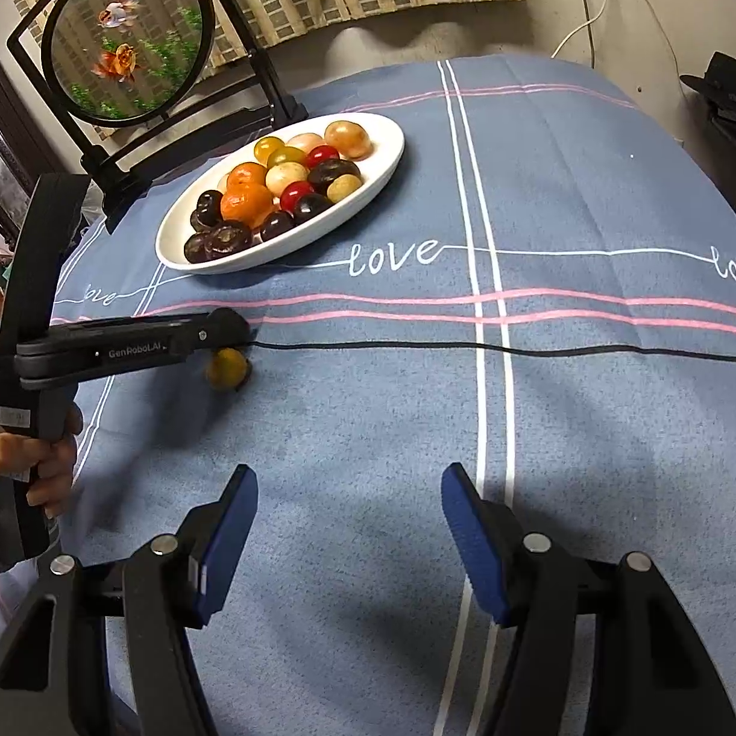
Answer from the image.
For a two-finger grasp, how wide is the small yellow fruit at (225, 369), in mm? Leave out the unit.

26

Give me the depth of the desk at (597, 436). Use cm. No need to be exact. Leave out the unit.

14

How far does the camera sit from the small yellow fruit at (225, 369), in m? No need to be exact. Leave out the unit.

0.21

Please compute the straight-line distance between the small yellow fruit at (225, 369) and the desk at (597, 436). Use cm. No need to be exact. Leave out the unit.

20

